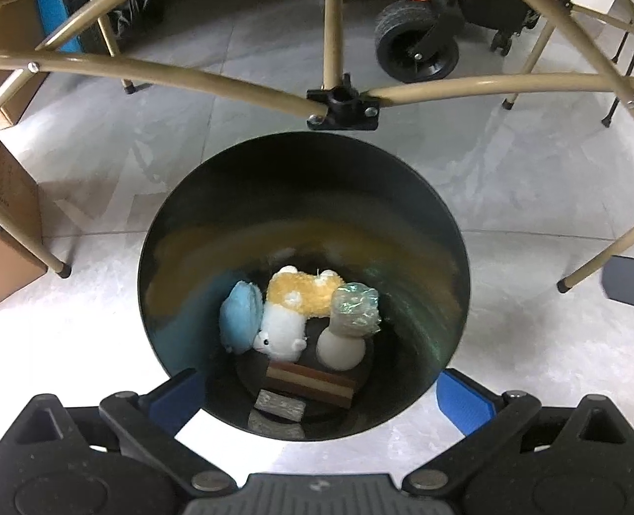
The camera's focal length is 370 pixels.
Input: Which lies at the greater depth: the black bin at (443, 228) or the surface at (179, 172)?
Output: the surface at (179, 172)
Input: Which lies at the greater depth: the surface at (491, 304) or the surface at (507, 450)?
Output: the surface at (491, 304)
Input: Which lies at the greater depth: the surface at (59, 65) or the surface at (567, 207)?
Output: the surface at (567, 207)
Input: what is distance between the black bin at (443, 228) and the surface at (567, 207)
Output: 52.8 cm
